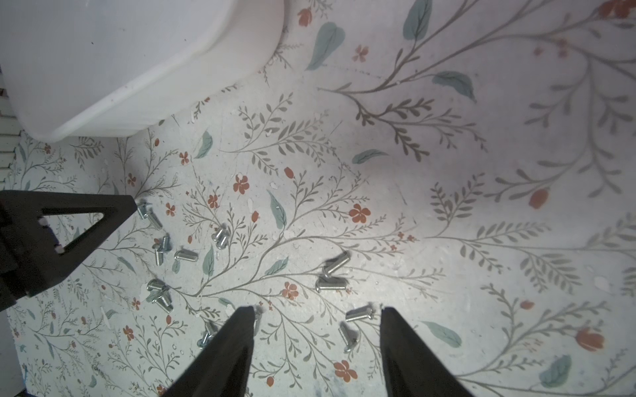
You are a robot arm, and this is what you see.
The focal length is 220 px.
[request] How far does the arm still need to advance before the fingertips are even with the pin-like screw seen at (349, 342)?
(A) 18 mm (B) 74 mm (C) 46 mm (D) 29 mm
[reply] (C)
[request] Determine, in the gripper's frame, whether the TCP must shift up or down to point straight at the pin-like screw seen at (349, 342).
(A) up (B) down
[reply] (B)
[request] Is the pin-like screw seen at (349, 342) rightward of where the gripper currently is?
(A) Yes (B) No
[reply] (A)
